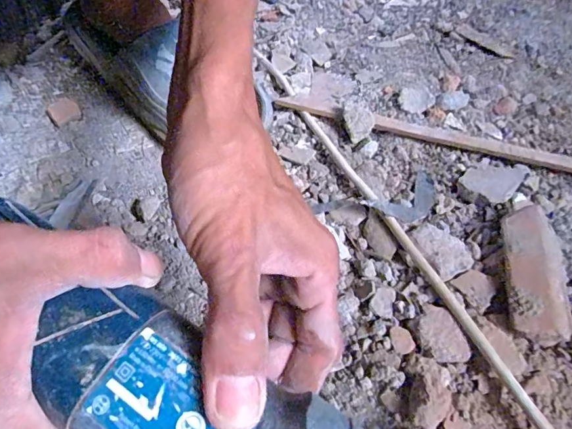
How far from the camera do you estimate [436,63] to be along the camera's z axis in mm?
540

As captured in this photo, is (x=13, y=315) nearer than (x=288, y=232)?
Yes

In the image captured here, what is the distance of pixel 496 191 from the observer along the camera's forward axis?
40.9cm

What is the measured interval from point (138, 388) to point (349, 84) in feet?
1.459

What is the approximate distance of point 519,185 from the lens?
413 millimetres

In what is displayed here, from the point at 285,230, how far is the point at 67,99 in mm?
445

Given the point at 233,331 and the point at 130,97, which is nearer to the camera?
the point at 233,331

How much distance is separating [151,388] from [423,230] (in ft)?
0.948

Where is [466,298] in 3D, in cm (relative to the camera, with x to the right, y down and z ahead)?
(14.8, 6.9, 34.3)

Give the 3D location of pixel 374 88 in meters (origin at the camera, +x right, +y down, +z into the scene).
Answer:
(0.106, -0.153, 0.501)

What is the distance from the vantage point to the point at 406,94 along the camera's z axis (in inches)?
18.93

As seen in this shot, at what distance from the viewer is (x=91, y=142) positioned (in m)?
0.448

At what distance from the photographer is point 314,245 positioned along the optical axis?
19.4cm

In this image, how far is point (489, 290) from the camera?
348 millimetres

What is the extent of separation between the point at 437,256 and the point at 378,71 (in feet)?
0.912

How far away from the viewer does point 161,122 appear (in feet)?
1.410

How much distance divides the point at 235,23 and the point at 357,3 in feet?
1.590

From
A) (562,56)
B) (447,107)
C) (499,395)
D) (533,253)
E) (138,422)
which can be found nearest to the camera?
(138,422)

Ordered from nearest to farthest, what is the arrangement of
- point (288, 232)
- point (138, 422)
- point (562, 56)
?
point (138, 422), point (288, 232), point (562, 56)

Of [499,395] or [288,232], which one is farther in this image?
[499,395]

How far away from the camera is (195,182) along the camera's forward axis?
0.171 metres

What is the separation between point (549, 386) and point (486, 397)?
51 millimetres

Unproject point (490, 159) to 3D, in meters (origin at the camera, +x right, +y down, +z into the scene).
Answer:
(0.217, -0.058, 0.443)
